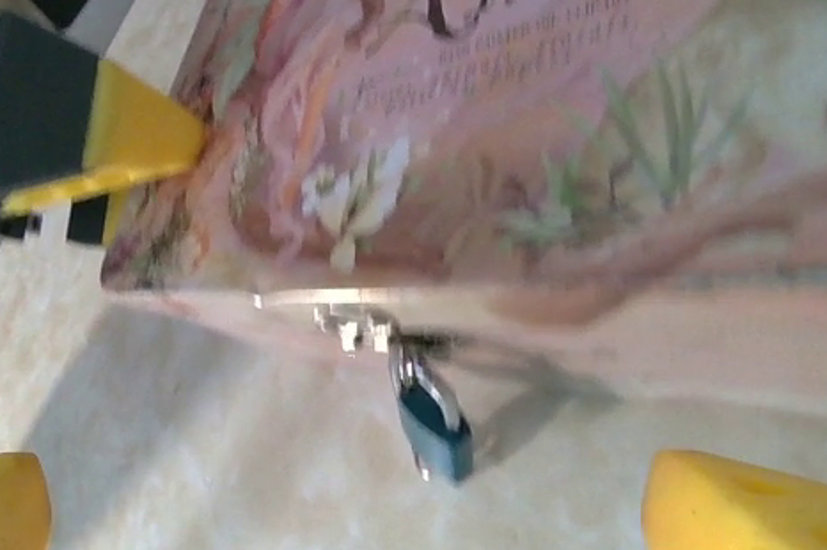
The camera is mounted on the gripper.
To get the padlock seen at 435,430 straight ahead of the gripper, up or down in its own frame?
down
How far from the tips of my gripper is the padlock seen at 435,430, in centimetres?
9.0
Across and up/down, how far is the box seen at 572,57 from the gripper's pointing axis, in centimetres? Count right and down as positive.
4.3, -4.4
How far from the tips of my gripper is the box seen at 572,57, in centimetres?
8.7
